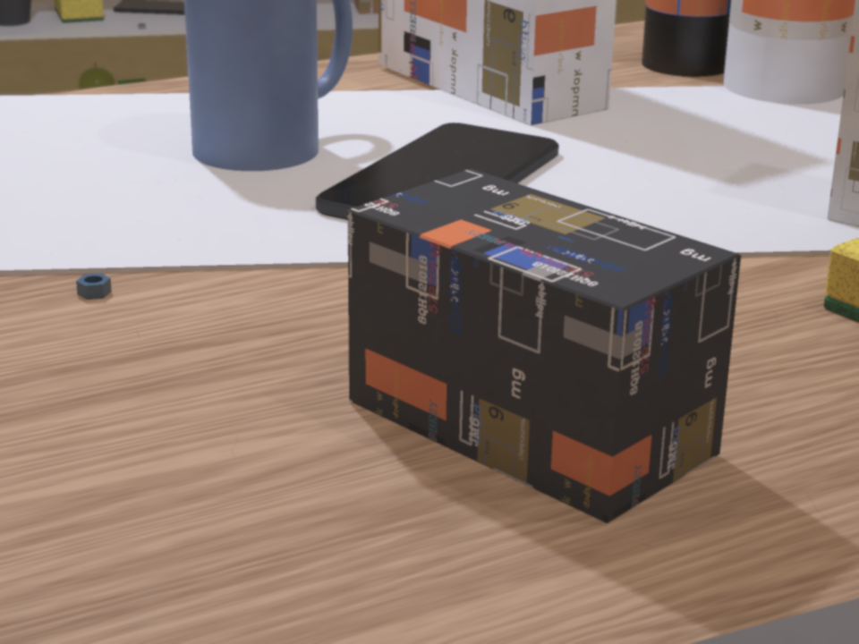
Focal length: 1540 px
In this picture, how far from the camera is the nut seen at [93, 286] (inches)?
26.2 inches
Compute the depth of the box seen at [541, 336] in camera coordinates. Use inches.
19.8 inches
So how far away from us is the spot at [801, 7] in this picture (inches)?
36.3 inches
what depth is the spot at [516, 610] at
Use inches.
18.2 inches
